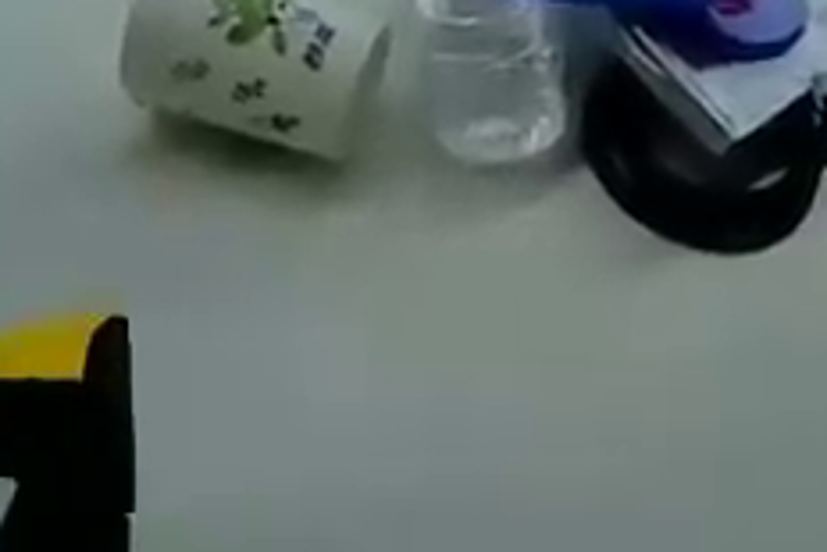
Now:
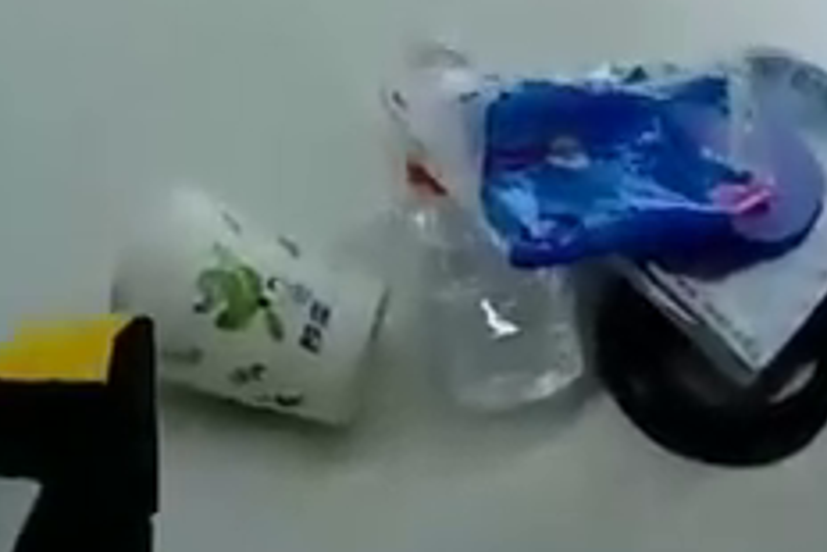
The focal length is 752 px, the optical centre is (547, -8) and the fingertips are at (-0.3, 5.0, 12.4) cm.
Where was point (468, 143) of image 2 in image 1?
out of view
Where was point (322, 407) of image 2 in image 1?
[319, 138]
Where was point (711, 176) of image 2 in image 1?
out of view
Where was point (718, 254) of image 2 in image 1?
[701, 44]
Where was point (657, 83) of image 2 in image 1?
out of view
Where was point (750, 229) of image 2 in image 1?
[731, 24]
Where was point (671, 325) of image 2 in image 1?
[650, 93]
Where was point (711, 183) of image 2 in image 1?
out of view
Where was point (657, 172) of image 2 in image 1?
out of view
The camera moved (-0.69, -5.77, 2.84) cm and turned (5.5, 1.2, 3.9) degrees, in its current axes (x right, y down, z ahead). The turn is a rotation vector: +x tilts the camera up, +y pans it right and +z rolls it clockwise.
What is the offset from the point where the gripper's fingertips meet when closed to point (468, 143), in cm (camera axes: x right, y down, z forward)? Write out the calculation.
Match in image 1: out of view, so can't triangulate
Estimated depth ≈ 23.6 cm
Right of the camera = (x - centre x) * depth / focal length = (468 - 547) * 23.6 / 752 = -2.5 cm
Down from the camera = (y - centre y) * depth / focal length = (143 - (-8)) * 23.6 / 752 = 4.7 cm
From the fingertips = (right, down, depth) - fingertips = (-2.5, 4.7, 23.6) - (-0.3, 5.0, 12.4) = (-2.2, -0.3, 11.2) cm
Between the fingers? no
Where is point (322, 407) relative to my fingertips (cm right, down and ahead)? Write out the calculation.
Match in image 1: (319, 138)
Lens distortion: too large to triangulate
Estimated depth ≈ 20.5 cm
Right of the camera ≈ -7.2 cm
Down from the camera ≈ 13.2 cm
From the fingertips = (right, down, depth) - fingertips = (-7.2, 13.2, 20.5) - (-0.3, 5.0, 12.4) = (-6.9, 8.2, 8.1) cm
Between the fingers? no
